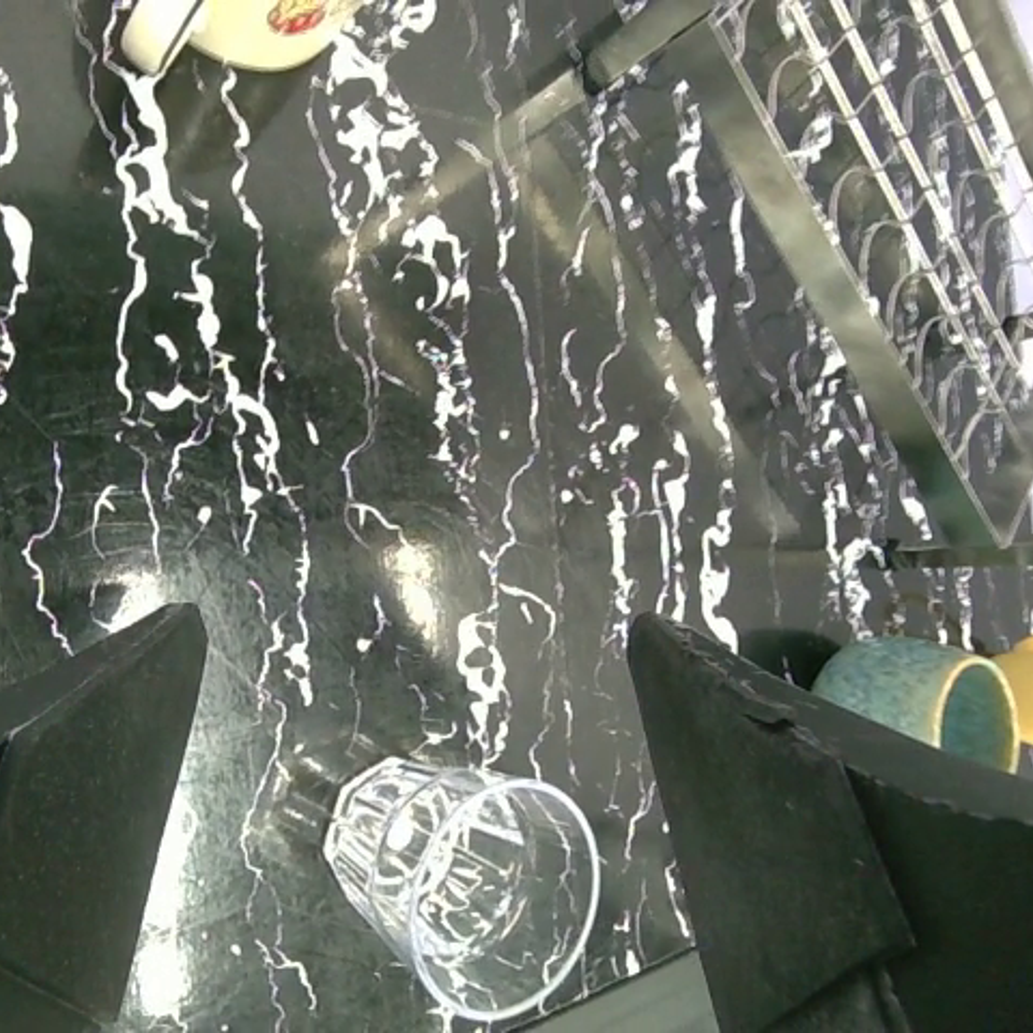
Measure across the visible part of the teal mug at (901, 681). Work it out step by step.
Physical size ≈ 10.9 cm
Opposite edges: (834, 657), (1016, 723)
Size in the image = √((1016 − 834)² + (723 − 657)²) = 194 px
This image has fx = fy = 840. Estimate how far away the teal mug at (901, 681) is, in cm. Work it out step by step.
Depth = focal length × physical size ÷ size in the image = 840 × 10.9 ÷ 194 = 47.2 cm
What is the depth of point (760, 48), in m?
0.537
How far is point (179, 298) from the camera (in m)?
0.337
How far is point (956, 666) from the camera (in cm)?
46.7
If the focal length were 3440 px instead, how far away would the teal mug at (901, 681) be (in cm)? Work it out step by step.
Depth = focal length × physical size ÷ size in the image = 3440 × 10.9 ÷ 194 = 193.3 cm
